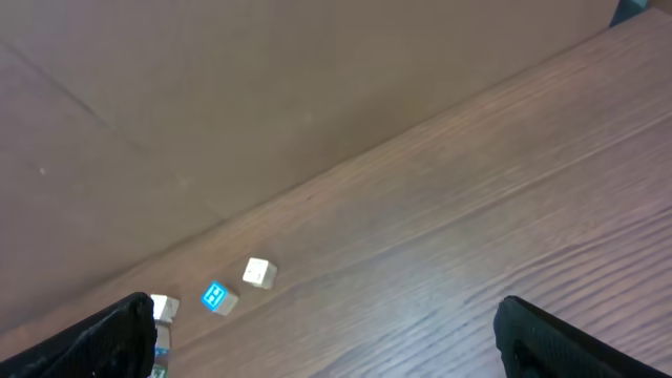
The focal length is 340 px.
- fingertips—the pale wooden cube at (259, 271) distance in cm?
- 37.1 cm.
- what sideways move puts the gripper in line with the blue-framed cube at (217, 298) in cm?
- Left: 15.2 cm.
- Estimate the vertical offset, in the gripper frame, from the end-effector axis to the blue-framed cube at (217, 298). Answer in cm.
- Down: 24.5 cm.
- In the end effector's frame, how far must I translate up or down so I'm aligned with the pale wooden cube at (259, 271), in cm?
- Down: 21.3 cm.
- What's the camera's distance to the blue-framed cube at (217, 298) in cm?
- 44.3 cm.
